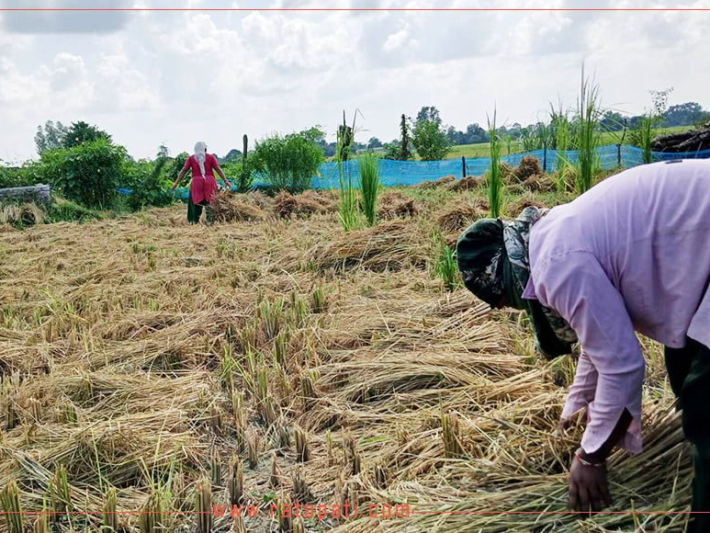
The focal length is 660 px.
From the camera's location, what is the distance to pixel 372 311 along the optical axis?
3.97 meters

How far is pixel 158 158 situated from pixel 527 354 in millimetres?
18045

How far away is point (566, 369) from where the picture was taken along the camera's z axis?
9.16ft

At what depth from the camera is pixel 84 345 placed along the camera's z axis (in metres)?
3.57

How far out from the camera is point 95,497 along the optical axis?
7.15 feet

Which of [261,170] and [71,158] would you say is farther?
[261,170]

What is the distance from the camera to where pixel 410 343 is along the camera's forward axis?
342 cm

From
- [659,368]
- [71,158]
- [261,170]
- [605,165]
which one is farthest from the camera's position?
[261,170]

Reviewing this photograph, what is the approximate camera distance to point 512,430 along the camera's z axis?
2313 mm

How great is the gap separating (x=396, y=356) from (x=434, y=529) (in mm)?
1329

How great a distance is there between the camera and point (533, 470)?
81.0 inches

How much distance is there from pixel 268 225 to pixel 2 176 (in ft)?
35.1

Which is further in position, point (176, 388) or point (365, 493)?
point (176, 388)

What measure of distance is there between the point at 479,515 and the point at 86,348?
2.45m

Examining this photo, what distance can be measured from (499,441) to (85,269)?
4.87 m

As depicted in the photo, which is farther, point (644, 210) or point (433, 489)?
point (433, 489)

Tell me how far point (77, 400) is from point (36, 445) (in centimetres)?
46

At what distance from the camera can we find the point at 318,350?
3.40 m

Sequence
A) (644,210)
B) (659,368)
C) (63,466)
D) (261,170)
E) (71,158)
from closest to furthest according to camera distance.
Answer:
1. (644,210)
2. (63,466)
3. (659,368)
4. (71,158)
5. (261,170)

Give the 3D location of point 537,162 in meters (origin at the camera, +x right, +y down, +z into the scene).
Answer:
(3.67, -2.10, 13.53)

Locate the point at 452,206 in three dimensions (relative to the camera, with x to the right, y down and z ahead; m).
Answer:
(1.01, -0.63, 6.93)

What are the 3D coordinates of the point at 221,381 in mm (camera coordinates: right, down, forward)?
(-642, 556, 3136)

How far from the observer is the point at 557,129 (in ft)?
19.2
